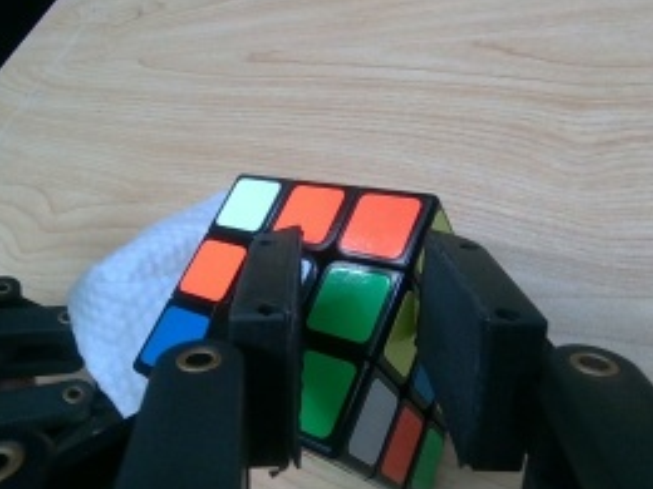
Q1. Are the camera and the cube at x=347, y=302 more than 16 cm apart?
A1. no

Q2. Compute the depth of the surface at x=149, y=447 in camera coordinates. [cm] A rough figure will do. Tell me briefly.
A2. Close to 5 cm.

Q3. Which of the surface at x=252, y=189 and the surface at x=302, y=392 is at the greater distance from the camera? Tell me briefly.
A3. Farther: the surface at x=252, y=189

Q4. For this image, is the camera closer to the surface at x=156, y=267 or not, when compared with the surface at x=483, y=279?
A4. no

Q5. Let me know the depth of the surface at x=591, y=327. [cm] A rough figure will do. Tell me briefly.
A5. Depth: 14 cm.

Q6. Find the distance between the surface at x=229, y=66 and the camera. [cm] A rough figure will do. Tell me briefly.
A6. Looks like 28 cm.

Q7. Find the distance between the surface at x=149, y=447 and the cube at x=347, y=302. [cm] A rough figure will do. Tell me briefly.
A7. About 5 cm.

